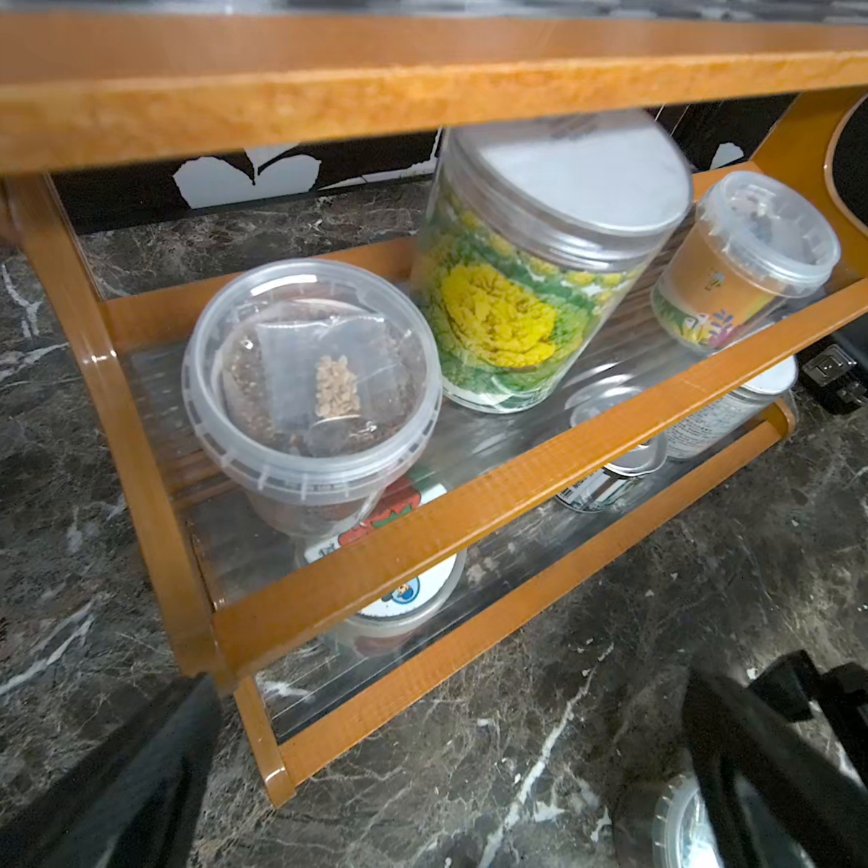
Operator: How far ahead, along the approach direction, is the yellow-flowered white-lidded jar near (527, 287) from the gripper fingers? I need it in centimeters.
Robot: Estimated 9.8 centimeters.
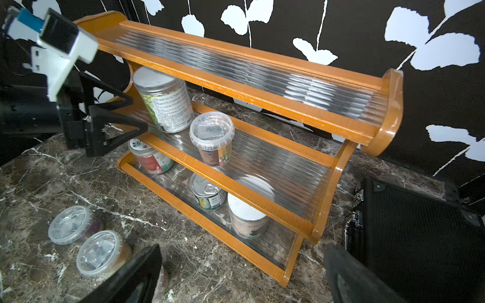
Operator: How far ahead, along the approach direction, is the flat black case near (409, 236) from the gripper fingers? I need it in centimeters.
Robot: Estimated 15.6 centimeters.
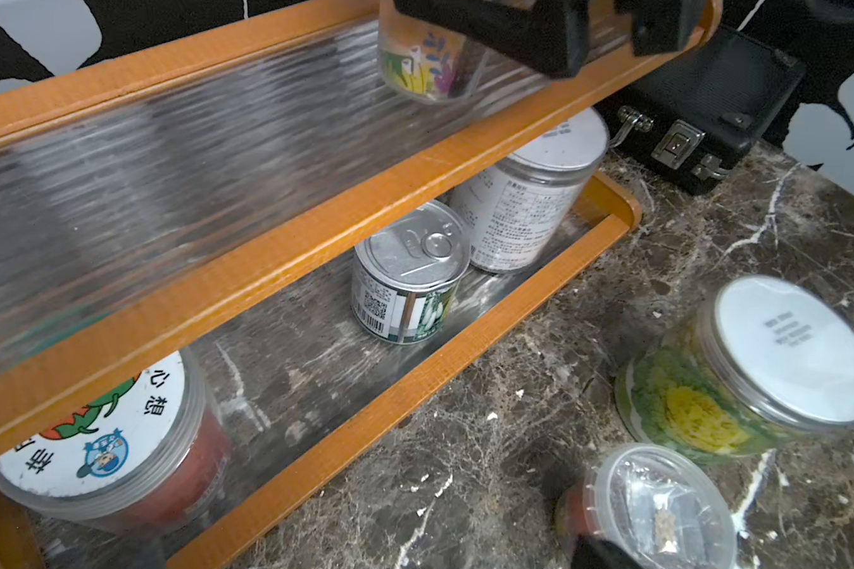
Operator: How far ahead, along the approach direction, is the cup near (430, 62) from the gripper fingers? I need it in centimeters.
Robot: Estimated 15.2 centimeters.
